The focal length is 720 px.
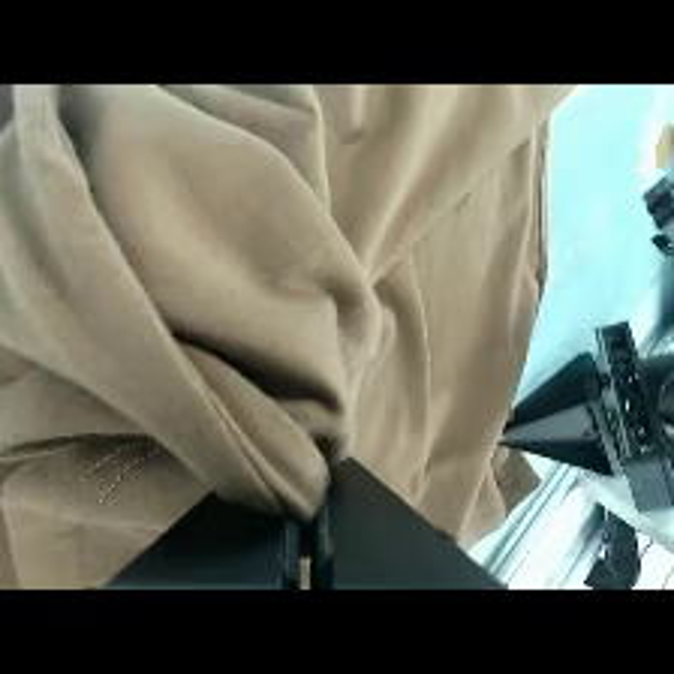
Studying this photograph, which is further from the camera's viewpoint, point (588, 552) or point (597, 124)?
point (588, 552)

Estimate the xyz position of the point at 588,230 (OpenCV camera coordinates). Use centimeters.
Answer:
(19.5, -8.5, 51.6)

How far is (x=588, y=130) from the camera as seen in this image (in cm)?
47.8

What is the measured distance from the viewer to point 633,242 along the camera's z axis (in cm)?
58.1

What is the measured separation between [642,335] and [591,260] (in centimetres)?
15.9

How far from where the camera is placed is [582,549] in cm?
65.9

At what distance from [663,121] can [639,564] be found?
396 millimetres

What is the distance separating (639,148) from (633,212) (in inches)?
1.91

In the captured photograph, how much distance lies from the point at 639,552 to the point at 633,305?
9.35 inches

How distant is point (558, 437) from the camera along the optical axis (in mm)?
477

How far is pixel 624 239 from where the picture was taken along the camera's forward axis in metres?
0.57

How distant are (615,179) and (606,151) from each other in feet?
0.10

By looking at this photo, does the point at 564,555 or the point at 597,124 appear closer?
the point at 597,124

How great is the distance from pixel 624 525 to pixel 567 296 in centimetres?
27.8

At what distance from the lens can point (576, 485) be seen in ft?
1.98

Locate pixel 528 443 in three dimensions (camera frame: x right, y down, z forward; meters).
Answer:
(0.143, 0.063, 0.482)

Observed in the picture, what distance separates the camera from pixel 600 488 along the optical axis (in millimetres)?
600

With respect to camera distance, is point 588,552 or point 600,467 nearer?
point 600,467

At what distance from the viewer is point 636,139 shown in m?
0.54

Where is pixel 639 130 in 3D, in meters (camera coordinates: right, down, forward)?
(0.242, -0.162, 0.537)

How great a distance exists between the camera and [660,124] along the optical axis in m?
0.56
